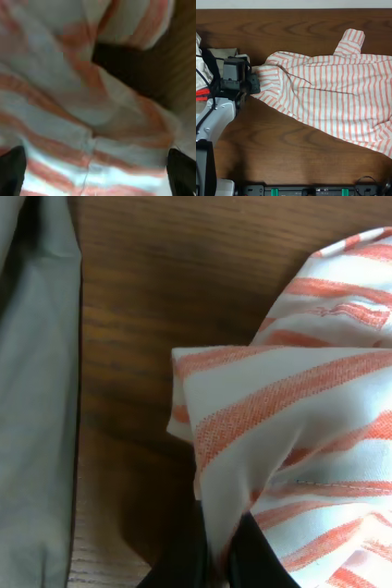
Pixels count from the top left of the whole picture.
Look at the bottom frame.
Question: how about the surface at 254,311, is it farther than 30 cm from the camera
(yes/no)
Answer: No

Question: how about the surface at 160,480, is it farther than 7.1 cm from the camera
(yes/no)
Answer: Yes

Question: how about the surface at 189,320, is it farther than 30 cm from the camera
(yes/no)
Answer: No

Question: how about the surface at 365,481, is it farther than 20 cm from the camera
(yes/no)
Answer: No

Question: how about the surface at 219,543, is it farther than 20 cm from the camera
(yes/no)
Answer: No

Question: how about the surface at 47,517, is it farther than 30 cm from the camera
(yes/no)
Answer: No

